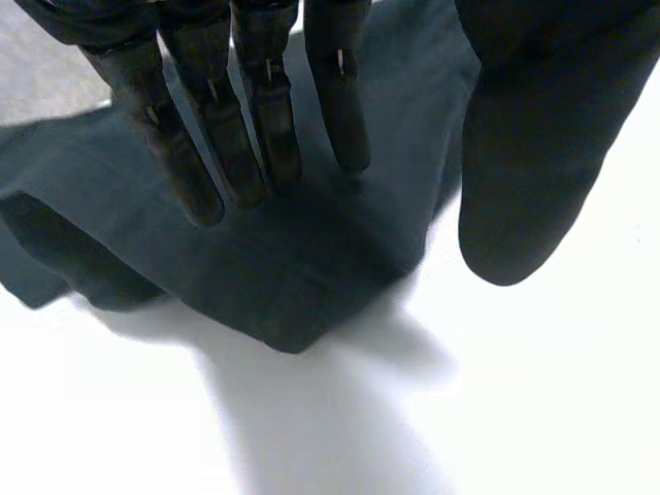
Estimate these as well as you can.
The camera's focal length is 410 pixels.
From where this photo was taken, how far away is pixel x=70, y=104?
65.8 cm.
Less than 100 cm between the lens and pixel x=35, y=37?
Yes.
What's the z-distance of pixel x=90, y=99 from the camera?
67.2 cm.
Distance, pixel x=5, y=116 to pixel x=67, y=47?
14.1 cm.
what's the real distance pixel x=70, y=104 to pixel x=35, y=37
9.9 cm.
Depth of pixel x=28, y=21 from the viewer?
59.1 cm.
